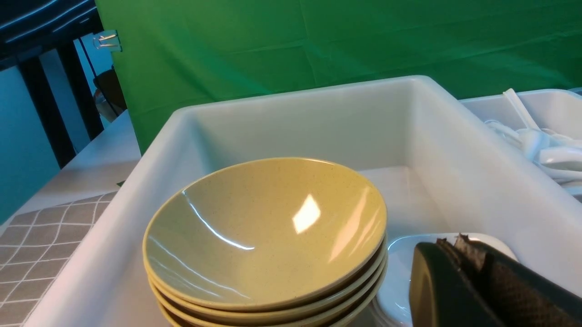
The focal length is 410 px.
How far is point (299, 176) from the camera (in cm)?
43.2
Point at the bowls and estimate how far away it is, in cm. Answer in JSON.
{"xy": [263, 226], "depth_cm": 42.4}
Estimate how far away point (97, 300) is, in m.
0.292
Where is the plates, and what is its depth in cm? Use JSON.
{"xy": [399, 267], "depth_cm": 40.6}
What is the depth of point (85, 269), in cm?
30.1
